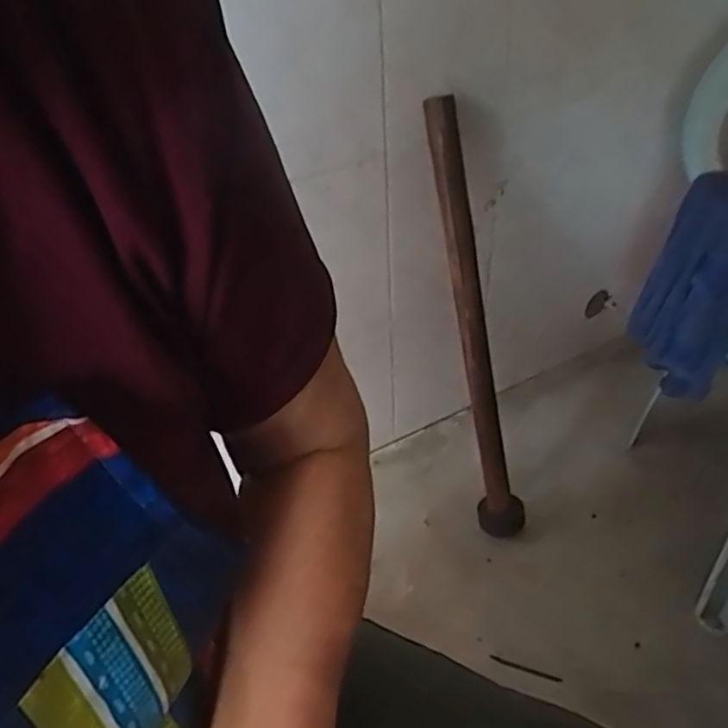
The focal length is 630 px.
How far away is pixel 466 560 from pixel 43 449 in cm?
100.9

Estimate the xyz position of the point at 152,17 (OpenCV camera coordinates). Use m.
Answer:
(-0.057, -0.093, 0.169)

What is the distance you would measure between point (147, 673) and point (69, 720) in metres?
0.030

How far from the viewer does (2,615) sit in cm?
16.9

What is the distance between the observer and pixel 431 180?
930 millimetres

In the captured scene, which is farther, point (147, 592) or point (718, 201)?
point (718, 201)

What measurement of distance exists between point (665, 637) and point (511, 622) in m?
0.228

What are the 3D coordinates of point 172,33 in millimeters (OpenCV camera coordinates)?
(-53, -91, 174)

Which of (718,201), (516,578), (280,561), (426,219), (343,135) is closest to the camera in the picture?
(280,561)

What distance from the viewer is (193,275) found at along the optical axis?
0.682 ft

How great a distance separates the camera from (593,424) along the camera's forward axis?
128.8 centimetres

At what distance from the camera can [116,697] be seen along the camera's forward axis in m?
0.210

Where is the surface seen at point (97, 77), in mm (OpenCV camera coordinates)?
(-70, -75, 165)

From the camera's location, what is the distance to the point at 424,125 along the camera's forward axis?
2.926ft

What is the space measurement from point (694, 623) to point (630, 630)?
10.1 centimetres

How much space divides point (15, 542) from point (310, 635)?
0.153 metres

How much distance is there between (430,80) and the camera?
96.4 centimetres

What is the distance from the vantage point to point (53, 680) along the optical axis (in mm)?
186

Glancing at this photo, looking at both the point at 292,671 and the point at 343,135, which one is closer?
the point at 292,671

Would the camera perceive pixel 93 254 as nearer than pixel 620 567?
Yes

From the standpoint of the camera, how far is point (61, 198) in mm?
167

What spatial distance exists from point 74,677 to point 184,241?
0.454ft

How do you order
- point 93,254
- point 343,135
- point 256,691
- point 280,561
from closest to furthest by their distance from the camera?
point 93,254 → point 256,691 → point 280,561 → point 343,135
